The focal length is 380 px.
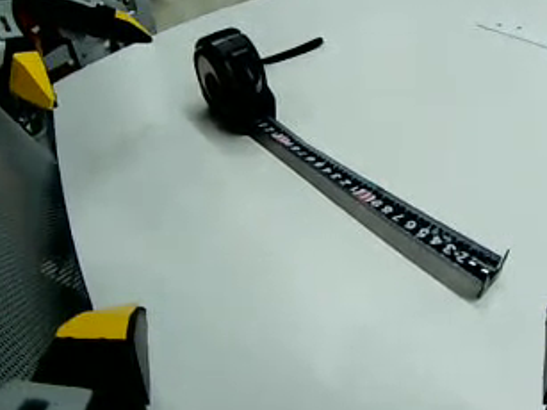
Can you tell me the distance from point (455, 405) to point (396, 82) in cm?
32.0

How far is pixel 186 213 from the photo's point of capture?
0.940ft

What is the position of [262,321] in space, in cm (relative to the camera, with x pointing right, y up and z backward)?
(-0.8, -6.8, -21.2)

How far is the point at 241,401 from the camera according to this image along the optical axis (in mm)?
180

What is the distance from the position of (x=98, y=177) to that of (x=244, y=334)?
223 millimetres

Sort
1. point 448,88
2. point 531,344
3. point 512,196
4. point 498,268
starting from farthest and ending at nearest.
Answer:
point 448,88, point 512,196, point 498,268, point 531,344

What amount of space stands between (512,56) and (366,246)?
1.124 feet

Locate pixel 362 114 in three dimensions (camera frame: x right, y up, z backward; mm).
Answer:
(82, 83, -334)

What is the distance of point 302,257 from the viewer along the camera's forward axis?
0.783 ft

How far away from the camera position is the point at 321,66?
41.9cm

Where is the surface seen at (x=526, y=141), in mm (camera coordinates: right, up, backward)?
(214, 47, -265)

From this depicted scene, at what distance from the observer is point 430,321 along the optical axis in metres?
0.189

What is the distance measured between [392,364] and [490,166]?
175mm

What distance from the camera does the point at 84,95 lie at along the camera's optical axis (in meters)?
0.495

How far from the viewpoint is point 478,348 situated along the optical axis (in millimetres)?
170

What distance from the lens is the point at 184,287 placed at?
239mm

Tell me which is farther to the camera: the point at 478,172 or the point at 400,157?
the point at 400,157

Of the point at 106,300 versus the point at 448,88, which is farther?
the point at 448,88

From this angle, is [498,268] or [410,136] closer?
[498,268]

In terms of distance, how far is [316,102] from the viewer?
1.193 ft

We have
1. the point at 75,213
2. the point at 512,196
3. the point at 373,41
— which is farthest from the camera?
the point at 373,41

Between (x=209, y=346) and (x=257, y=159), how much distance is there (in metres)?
0.164

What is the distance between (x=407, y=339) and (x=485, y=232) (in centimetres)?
9.2
